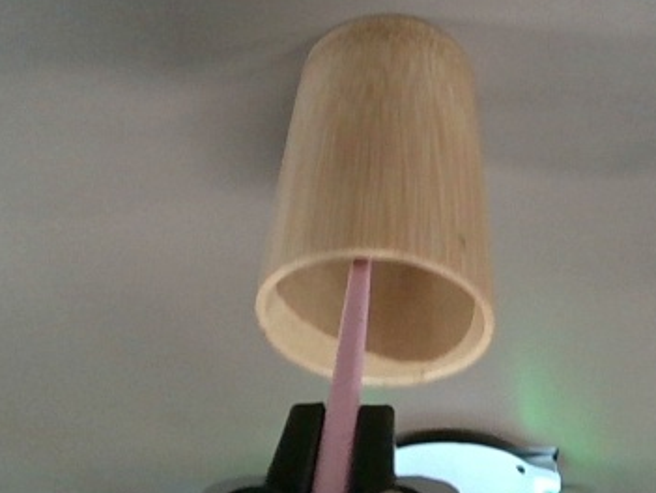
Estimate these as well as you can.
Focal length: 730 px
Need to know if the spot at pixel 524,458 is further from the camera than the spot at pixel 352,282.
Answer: Yes
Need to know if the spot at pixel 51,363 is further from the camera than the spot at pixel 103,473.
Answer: No
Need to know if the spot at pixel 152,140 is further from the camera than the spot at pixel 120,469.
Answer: No
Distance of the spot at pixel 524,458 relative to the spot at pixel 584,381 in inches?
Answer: 4.8
